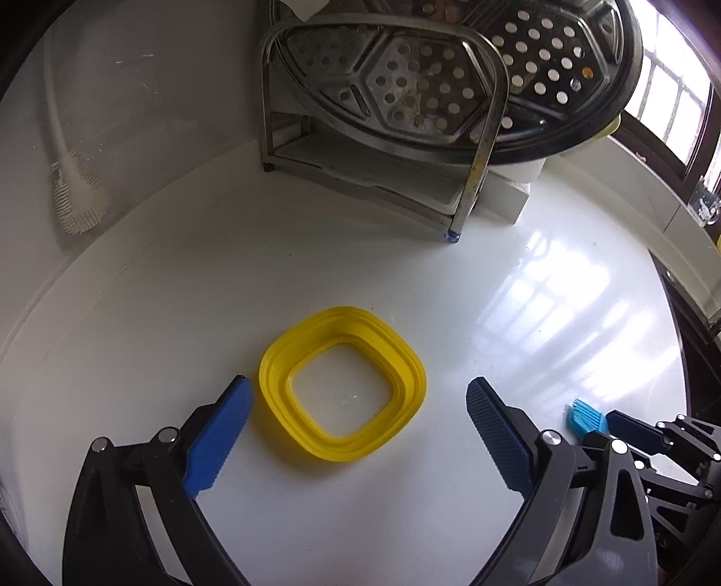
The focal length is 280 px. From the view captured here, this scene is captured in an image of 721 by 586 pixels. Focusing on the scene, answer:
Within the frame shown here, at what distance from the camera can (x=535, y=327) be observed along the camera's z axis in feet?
0.569

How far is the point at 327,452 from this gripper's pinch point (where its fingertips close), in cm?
4.1

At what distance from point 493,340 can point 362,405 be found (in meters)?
0.095

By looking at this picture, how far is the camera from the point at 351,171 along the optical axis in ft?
0.752

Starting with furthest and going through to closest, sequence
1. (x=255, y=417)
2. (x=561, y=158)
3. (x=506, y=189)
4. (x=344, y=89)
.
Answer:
1. (x=561, y=158)
2. (x=506, y=189)
3. (x=344, y=89)
4. (x=255, y=417)

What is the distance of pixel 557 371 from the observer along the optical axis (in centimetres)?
15.2

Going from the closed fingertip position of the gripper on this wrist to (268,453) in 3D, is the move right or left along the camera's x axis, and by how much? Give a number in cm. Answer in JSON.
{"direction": "left", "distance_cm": 4.4}

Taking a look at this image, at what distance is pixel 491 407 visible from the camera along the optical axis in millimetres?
88

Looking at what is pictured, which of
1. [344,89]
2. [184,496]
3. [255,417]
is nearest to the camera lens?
[184,496]

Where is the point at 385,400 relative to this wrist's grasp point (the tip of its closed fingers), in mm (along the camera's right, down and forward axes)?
(13, 16, 7)

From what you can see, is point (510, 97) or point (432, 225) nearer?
point (510, 97)

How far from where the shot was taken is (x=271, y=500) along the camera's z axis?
3.93 inches

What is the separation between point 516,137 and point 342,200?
161mm

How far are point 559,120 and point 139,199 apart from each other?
0.325 m

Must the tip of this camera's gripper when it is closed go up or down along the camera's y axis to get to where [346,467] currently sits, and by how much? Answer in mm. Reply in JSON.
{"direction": "down", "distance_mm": 44}

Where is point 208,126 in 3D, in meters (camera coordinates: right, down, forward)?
(-0.139, -0.161, 0.187)

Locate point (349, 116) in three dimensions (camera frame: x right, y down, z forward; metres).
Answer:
(-0.009, -0.155, 0.193)

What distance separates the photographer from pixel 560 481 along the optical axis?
0.046 metres

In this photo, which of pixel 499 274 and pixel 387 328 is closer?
pixel 387 328

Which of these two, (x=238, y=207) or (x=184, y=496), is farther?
(x=238, y=207)

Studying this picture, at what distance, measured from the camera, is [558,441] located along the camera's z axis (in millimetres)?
62

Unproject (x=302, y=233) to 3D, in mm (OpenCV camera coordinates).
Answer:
(-45, -54, 209)

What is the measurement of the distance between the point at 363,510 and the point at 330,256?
162mm

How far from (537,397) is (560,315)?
8.4 cm

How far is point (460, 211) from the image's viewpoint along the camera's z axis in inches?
7.71

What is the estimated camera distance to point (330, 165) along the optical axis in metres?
0.235

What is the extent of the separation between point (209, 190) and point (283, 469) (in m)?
0.246
